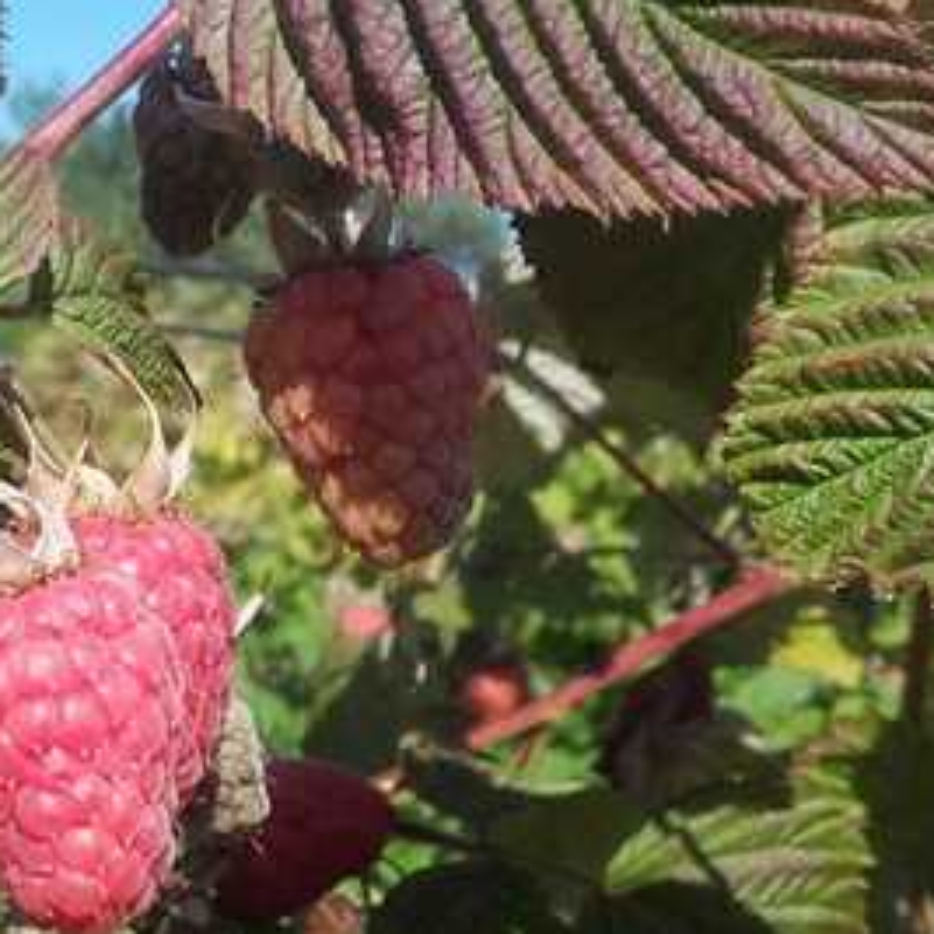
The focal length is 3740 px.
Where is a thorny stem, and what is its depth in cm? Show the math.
Position in the image: (638, 655)
Endpoints: (470, 746), (785, 575)
Apparent size = √((785 − 470)² + (746 − 575)²) = 358 px
Actual size ≈ 4.1 cm
Depth = focal length × actual size ÷ apparent size = 3740 × 4.1 ÷ 358 = 42.8 cm
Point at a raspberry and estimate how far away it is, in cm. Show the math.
Position in the image: (54, 743)
Endpoints: (19, 592), (103, 932)
Apparent size = √((103 − 19)² + (932 − 592)²) = 350 px
Actual size ≈ 2.5 cm
Depth = focal length × actual size ÷ apparent size = 3740 × 2.5 ÷ 350 = 26.7 cm
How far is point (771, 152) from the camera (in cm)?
25.1
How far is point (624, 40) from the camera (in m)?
0.256
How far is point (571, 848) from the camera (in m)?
0.363
